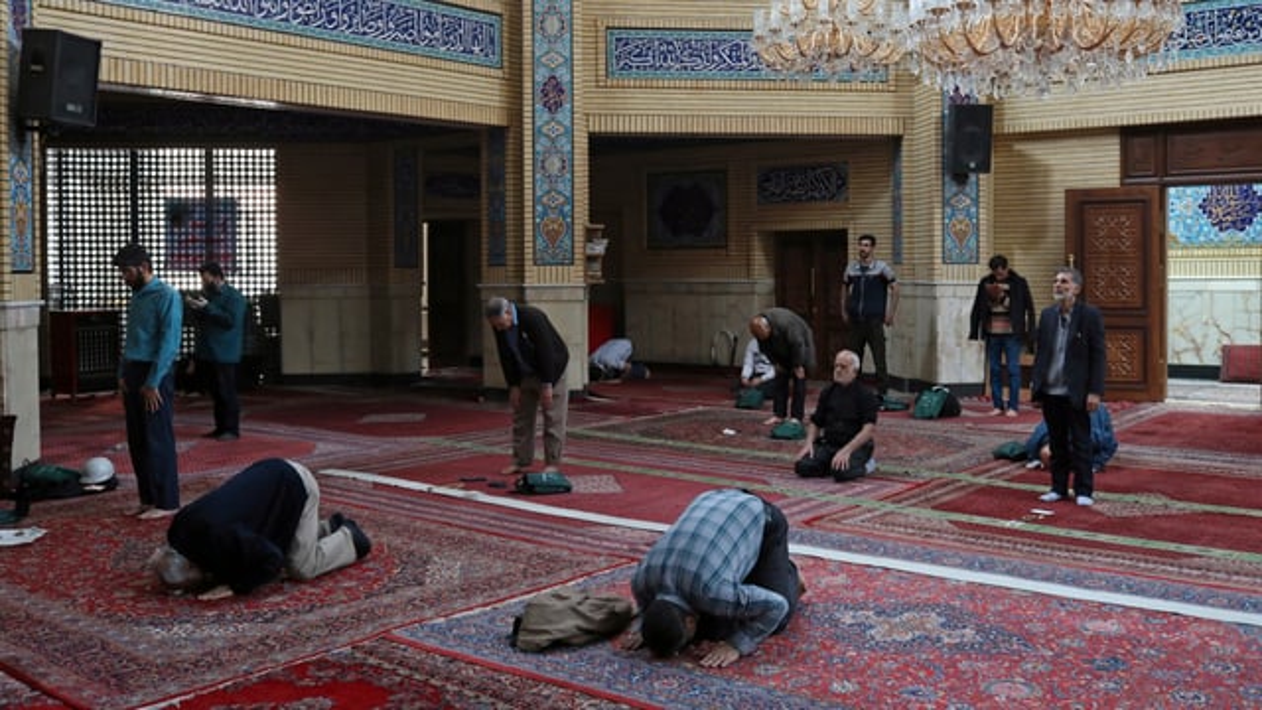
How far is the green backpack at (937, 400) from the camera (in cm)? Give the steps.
Edge pixels: (913, 406), (961, 406)
True size ~ 35.0 cm
Size in the image = 961 - 913 = 48 px
Focal length ~ 1260 px
Depth = focal length * true size / size in the image = 1260 * 35.0 / 48 = 918.8 cm
